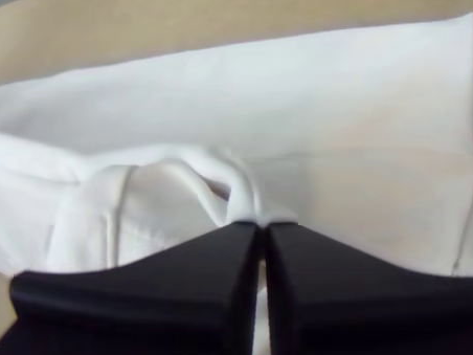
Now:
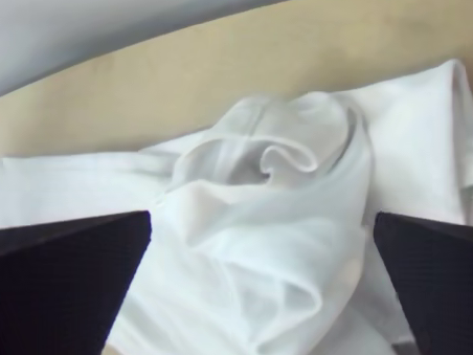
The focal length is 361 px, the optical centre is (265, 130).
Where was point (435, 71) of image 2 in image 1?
[457, 20]
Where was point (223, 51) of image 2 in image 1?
out of view
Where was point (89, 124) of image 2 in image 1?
[81, 38]
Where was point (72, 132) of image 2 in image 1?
[61, 46]
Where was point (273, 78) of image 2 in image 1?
[288, 9]
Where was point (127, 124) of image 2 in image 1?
[122, 40]
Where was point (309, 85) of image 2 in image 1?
[324, 21]
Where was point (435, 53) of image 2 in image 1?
[453, 13]
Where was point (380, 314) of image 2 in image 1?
hidden
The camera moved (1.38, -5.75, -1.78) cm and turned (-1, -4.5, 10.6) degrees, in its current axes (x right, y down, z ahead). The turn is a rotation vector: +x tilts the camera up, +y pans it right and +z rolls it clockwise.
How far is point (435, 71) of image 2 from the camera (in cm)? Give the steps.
Match in image 1: (457, 20)
Lens distortion: too large to triangulate
Depth: about 19.6 cm
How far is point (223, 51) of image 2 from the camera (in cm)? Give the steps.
Match in image 1: out of view, so can't triangulate
Depth: about 29.2 cm
